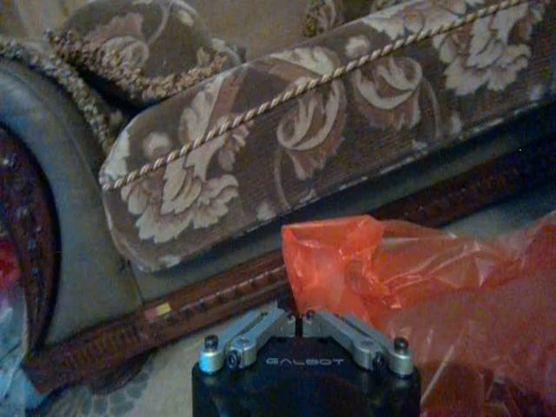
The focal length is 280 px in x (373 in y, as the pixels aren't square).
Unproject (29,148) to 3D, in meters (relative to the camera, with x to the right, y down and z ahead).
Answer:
(-0.445, -0.084, 0.493)

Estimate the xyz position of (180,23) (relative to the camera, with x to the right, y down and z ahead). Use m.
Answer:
(-0.219, -0.302, 0.602)

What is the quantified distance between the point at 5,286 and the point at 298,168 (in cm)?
70.0

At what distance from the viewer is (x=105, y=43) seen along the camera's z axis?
1.772 ft

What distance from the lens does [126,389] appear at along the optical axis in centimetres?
70.4

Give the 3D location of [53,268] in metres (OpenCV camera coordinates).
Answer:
(-0.457, 0.083, 0.558)

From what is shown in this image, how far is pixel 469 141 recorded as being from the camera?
2.263 ft

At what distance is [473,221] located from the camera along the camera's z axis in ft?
2.700

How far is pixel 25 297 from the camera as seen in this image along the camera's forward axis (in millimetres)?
561

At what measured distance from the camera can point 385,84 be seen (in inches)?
20.49

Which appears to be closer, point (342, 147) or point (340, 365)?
point (340, 365)

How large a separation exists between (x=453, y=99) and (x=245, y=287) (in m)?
0.528

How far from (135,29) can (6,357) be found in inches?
24.36

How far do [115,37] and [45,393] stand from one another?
0.626m

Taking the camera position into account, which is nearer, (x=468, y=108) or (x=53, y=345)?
(x=468, y=108)

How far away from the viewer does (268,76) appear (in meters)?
0.514

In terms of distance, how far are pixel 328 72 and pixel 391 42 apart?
5.02 inches

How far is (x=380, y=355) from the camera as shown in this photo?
0.396 feet

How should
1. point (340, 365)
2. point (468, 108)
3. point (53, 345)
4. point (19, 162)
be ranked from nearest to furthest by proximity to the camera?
point (340, 365) < point (19, 162) < point (468, 108) < point (53, 345)

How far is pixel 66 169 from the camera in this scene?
20.34 inches

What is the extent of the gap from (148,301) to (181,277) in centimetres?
8.6

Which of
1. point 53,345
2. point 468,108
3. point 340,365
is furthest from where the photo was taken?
point 53,345

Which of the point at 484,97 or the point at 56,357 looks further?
the point at 56,357
